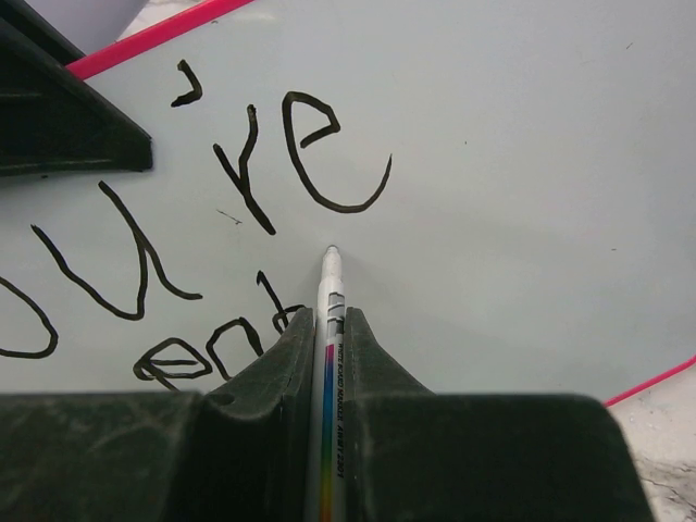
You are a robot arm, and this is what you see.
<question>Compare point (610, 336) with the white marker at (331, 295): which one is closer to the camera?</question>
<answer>The white marker at (331, 295) is in front.</answer>
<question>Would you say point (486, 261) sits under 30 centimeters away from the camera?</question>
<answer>yes</answer>
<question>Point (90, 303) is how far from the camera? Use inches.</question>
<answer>Roughly 6.9 inches.</answer>
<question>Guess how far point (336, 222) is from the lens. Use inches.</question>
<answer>About 7.3 inches from the camera.</answer>
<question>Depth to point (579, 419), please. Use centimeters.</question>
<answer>Somewhere near 3.7 centimeters.</answer>
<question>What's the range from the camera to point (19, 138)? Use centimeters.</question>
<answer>Roughly 13.4 centimeters from the viewpoint.</answer>
